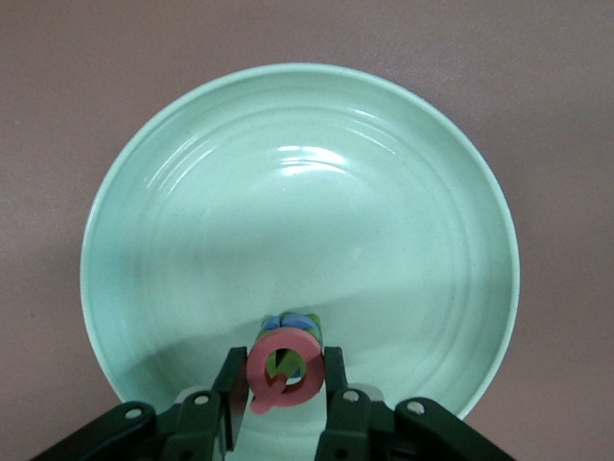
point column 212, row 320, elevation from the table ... 0.000 m
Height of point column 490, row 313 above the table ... 0.019 m
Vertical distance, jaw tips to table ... 0.031 m
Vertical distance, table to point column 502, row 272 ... 0.023 m
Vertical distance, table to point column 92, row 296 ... 0.024 m
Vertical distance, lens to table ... 0.184 m
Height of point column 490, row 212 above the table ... 0.023 m
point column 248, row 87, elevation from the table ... 0.020 m
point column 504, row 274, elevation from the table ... 0.024 m
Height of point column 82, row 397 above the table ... 0.000 m
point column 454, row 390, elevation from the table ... 0.019 m
